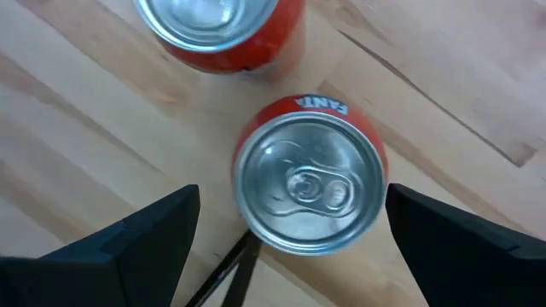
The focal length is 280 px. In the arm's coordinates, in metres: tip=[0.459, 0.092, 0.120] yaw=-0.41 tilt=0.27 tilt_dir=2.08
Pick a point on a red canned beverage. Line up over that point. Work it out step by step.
Red canned beverage: at (310, 169)
Where the gripper would land: (297, 201)
Gap right in the picture ~ 0.005 m
Gap up in the picture ~ 0.015 m
Picture right, in the arm's axes = (cos(yaw), sin(yaw)) = (cos(-0.41), sin(-0.41)) = (0.917, -0.399)
Picture up, in the arm's axes = (-sin(yaw), cos(yaw)) = (0.399, 0.917)
Move = gap right * picture right + gap up * picture up = 0.005 * (0.917, -0.399) + 0.015 * (0.399, 0.917) = (0.011, 0.012) m
Target = tip + move = (0.459, 0.092) + (0.011, 0.012) = (0.470, 0.104) m
Length of the move = sqrt(0.011**2 + 0.012**2) = 0.016 m
Lined up already (within 0.02 m)? 0.016 < 0.02, so yes
